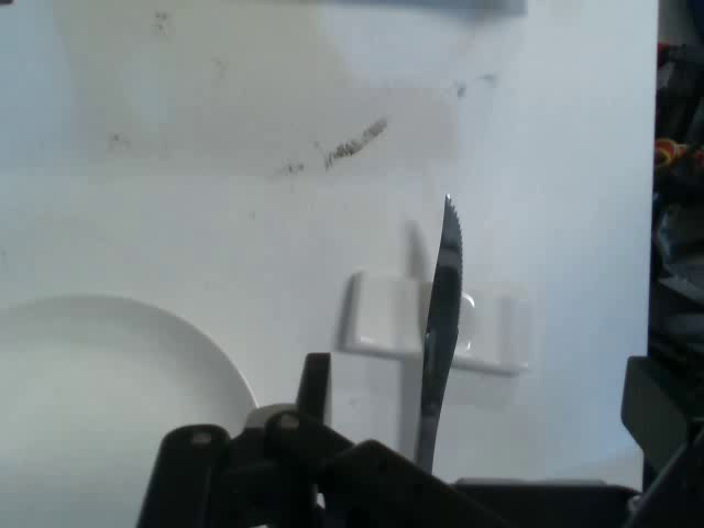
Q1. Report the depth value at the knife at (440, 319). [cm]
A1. Approx. 33.9 cm.

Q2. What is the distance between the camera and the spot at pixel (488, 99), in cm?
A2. Approx. 38.5 cm.

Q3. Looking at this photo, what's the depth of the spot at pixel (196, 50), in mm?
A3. Approx. 365 mm.

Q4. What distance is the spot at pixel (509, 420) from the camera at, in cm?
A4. Approx. 35.4 cm.

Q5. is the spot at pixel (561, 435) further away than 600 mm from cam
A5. No.

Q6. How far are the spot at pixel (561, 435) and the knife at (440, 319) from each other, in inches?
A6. Approx. 3.7 in.

